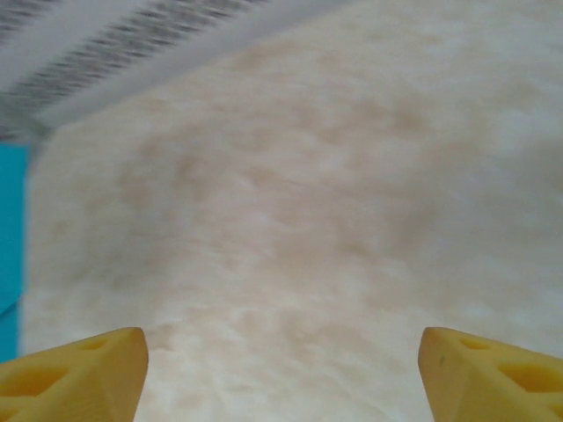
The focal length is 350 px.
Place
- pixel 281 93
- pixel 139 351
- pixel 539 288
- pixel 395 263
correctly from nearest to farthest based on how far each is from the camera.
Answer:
pixel 139 351 → pixel 539 288 → pixel 395 263 → pixel 281 93

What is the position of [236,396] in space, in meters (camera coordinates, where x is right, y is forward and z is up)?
(-0.037, 0.283, -0.149)

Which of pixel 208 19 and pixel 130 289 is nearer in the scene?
pixel 130 289

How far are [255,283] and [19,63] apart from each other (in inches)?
26.52

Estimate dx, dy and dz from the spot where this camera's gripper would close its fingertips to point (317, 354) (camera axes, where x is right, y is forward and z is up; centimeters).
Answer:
(2.7, 17.2, -7.2)

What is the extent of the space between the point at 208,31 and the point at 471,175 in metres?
0.455

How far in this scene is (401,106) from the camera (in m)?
0.334

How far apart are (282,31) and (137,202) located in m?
0.321

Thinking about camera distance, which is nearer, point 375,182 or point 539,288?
point 539,288

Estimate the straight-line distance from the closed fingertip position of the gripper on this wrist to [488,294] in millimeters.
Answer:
194

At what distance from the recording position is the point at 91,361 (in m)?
0.071

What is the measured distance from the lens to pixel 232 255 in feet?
1.158

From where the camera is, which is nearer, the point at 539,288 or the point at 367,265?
the point at 539,288

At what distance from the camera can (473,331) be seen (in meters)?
0.224

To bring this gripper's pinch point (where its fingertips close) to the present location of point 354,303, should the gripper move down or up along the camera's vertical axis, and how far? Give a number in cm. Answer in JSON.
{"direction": "down", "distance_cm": 3.4}

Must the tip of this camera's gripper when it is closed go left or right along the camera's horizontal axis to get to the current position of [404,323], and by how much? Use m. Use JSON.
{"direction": "right", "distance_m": 0.087}

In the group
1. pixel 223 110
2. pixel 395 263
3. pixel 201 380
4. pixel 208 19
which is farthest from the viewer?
pixel 208 19

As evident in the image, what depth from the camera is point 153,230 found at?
1.425ft

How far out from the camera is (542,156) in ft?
0.825

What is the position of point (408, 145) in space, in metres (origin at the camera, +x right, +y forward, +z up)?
(0.114, 0.311, 0.062)

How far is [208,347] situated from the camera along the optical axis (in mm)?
316

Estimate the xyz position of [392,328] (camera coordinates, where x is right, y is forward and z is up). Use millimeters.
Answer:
(80, 248, -82)

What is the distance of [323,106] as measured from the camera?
386mm

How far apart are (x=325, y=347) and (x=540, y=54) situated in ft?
0.987

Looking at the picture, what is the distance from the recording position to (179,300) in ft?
1.182

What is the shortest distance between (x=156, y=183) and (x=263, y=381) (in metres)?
0.313

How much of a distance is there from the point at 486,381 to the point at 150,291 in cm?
37.6
